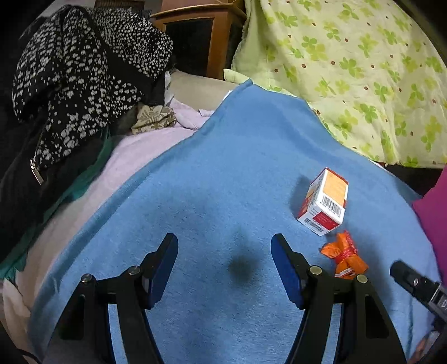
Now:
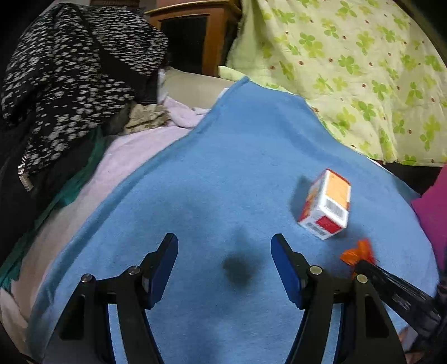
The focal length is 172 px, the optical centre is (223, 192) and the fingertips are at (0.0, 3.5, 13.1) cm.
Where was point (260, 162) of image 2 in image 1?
[261, 162]
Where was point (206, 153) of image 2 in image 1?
[209, 152]
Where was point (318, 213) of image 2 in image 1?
[316, 210]
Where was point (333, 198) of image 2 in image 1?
[331, 195]
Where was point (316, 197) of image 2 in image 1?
[314, 194]
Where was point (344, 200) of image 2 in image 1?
[341, 198]
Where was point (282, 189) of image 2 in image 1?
[282, 188]
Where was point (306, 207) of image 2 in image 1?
[305, 204]
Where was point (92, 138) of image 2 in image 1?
[101, 137]
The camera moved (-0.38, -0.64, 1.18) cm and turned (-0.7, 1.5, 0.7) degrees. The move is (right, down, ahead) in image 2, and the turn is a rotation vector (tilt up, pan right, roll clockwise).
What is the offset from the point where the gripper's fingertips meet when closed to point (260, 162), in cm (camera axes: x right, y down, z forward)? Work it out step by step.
Same point in image 1: (261, 162)
Lens distortion: small
Corrected for the turn = (261, 162) rotated by (0.7, -1.5, -0.7) degrees = (256, 160)
Shift in x = 256 - 260 = -4 px, too small to triangulate
Depth: about 29.1 cm
Right of the camera: about 6.5 cm
Down from the camera: about -5.3 cm
Offset = (right, down, depth) - fingertips = (6.5, -5.3, 29.1) - (0.0, 3.5, 13.1) = (6.5, -8.8, 16.0) cm
Between the fingers? no
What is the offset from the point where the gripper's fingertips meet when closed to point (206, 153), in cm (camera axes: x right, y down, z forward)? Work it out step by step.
Same point in image 1: (209, 152)
Lens distortion: small
Corrected for the turn = (209, 152) rotated by (0.7, -1.5, -0.7) degrees = (204, 150)
Shift in y = 150 - 153 = -3 px, too small to triangulate
Depth: about 29.2 cm
Right of the camera: about -3.0 cm
Down from the camera: about -6.9 cm
Offset = (right, down, depth) - fingertips = (-3.0, -6.9, 29.2) - (0.0, 3.5, 13.1) = (-3.0, -10.4, 16.1) cm
Between the fingers? no
